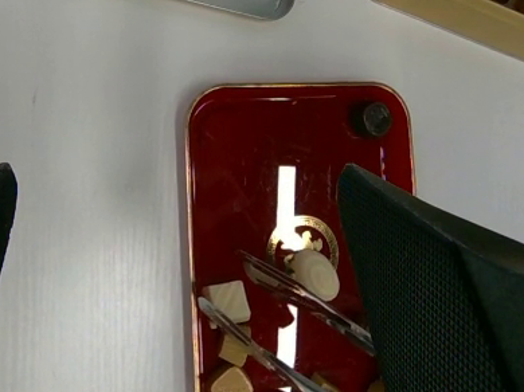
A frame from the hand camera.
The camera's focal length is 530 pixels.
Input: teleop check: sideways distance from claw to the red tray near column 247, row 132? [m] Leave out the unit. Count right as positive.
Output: 0.05
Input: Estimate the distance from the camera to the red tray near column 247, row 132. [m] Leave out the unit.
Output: 0.37
